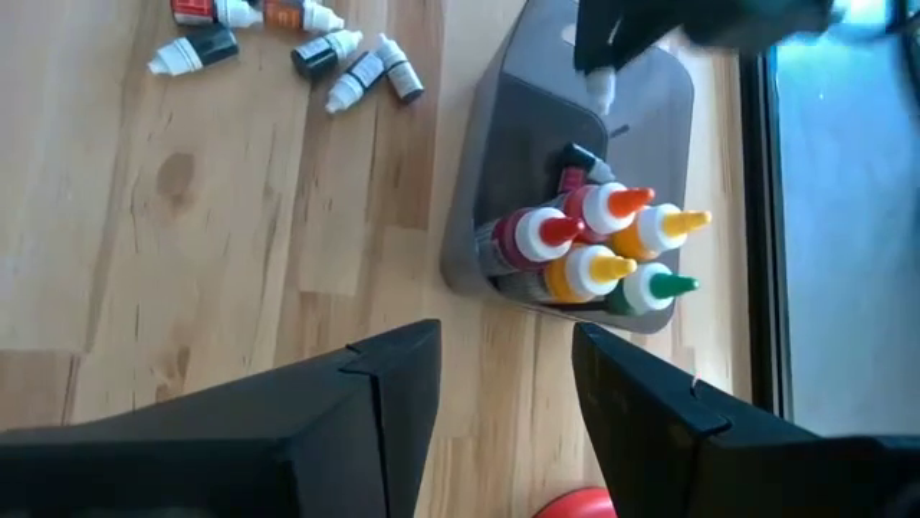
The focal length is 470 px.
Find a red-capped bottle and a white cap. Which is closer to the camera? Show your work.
Red-capped bottle: pixel (525, 239), depth ~ 23.5 cm
White cap: pixel (327, 26), depth ~ 29.7 cm
Comparison: 23.5 < 29.7
Closer to the camera: red-capped bottle
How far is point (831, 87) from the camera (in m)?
2.080
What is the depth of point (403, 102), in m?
0.326
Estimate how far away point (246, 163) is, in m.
0.280
